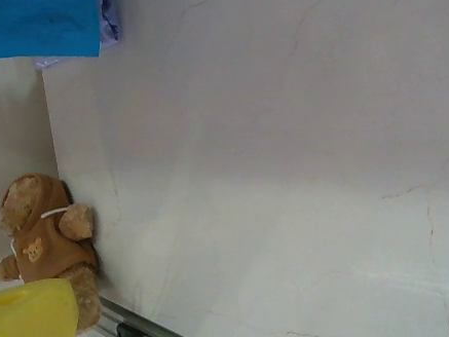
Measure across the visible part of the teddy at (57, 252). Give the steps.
Real size: about 13.8 cm
Edges: (10, 255), (95, 251)
Apparent size = sqrt((95 - 10)^2 + (255 - 251)^2) = 85 px
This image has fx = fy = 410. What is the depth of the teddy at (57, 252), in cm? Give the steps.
Distance from the camera = focal length * real size / apparent size = 410 * 13.8 / 85 = 66.6 cm
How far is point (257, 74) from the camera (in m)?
0.384
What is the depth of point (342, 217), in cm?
34.8
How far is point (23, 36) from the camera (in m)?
0.418
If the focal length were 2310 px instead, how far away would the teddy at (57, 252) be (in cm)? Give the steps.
Distance from the camera = focal length * real size / apparent size = 2310 * 13.8 / 85 = 375.0 cm
